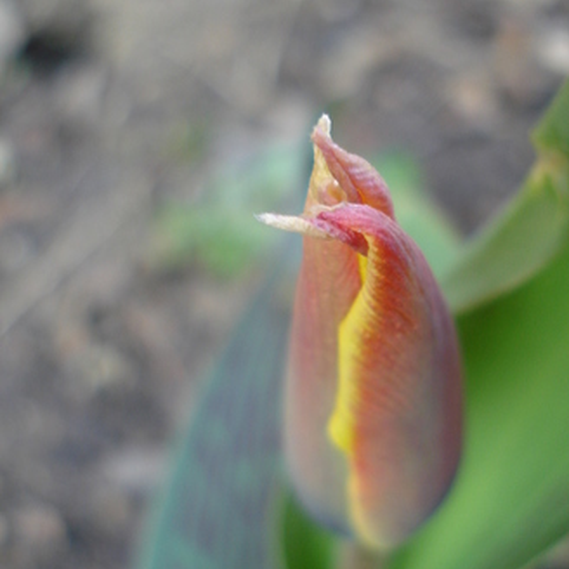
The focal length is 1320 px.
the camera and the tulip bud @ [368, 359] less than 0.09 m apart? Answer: No
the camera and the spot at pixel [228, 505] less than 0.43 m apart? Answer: Yes
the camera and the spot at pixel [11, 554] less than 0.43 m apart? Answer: Yes
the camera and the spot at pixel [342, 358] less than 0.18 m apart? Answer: Yes
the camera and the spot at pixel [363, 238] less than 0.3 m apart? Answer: Yes
